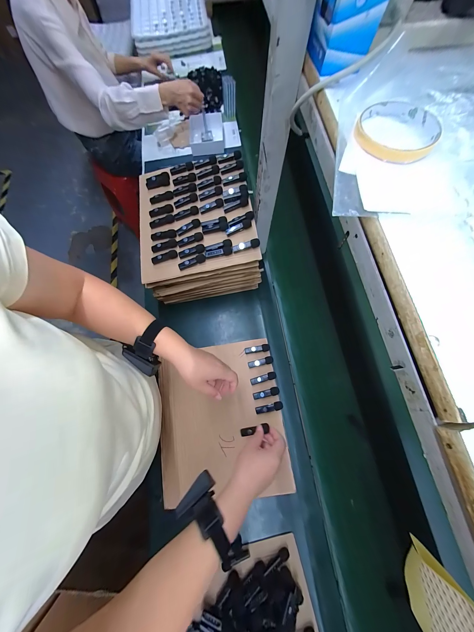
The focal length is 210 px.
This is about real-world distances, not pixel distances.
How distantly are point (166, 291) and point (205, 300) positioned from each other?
137 mm

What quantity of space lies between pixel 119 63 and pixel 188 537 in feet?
5.31

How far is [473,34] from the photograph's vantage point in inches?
10.78

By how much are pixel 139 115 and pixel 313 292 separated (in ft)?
2.81

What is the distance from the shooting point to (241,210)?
53.4 cm

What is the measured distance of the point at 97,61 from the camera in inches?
34.37

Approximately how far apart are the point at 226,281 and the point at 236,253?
3.81 inches

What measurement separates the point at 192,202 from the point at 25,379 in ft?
1.73

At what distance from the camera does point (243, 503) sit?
33.9cm

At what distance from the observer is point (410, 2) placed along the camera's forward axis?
0.24 metres

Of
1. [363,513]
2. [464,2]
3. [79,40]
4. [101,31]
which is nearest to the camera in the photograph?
[464,2]

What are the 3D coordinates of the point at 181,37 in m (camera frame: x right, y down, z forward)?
(-0.252, -1.270, 0.978)

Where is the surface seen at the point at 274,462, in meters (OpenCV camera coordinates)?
(0.066, 0.256, 0.376)

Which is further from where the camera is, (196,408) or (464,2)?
(196,408)

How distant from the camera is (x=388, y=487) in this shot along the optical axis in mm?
522

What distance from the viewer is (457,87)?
242 mm

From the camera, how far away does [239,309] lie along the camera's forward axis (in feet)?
2.18

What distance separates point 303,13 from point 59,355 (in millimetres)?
456

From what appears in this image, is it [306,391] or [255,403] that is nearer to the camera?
[255,403]

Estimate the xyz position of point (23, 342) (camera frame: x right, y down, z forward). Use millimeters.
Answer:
(-187, 23, 188)

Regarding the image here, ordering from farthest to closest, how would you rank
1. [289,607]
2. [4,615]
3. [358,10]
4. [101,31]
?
1. [101,31]
2. [289,607]
3. [358,10]
4. [4,615]

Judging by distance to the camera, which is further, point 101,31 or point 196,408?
point 101,31

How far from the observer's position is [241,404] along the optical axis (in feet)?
1.75
